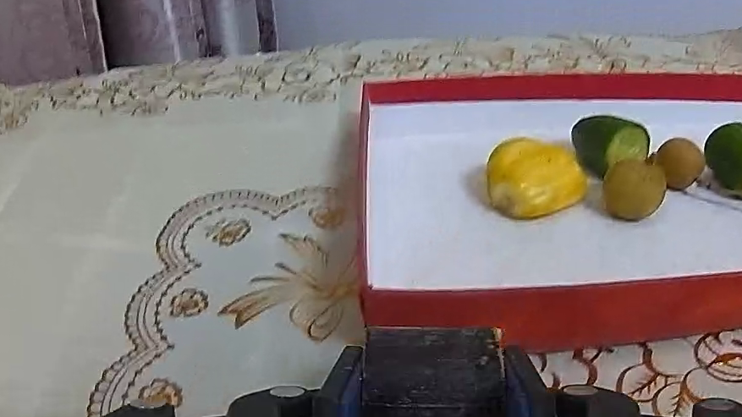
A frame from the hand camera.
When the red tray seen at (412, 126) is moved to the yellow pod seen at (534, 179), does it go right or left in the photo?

Right

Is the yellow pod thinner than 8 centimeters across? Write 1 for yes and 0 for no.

1

